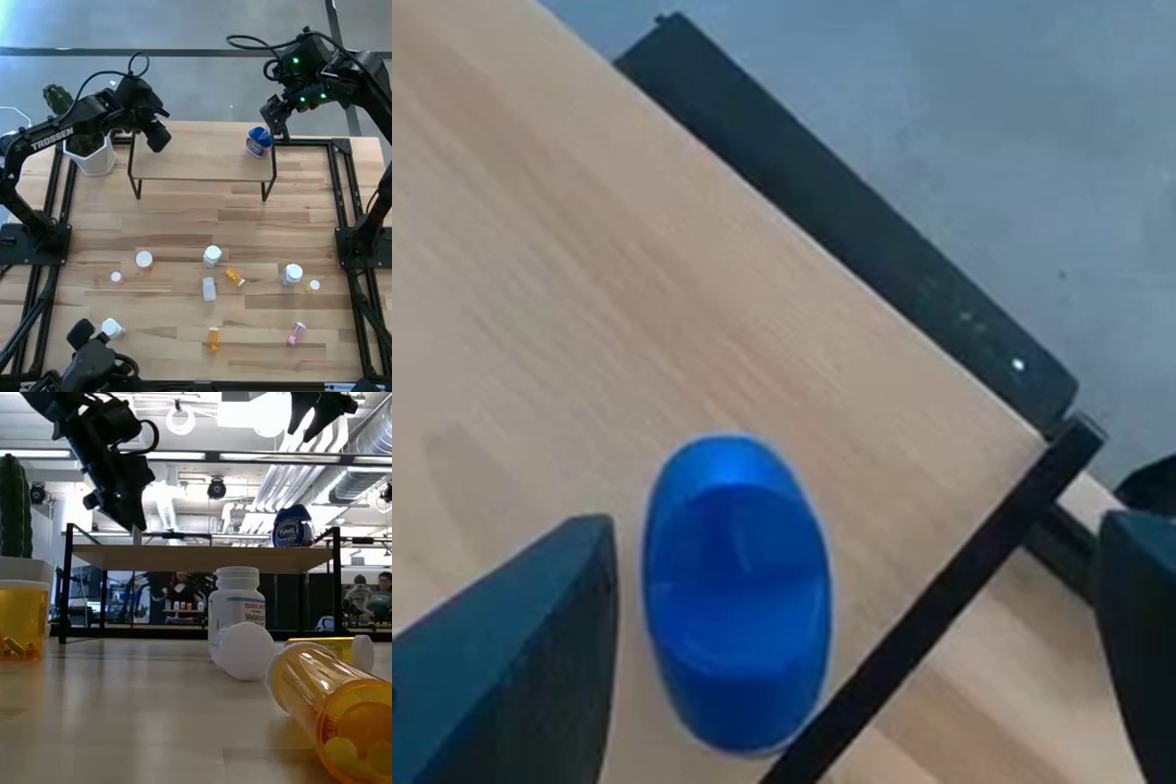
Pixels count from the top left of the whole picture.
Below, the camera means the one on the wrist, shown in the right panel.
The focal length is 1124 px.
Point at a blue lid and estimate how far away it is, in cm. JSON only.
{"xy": [744, 591], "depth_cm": 23.6}
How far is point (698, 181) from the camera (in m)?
0.359
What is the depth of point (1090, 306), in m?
1.450
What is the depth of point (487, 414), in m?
0.334
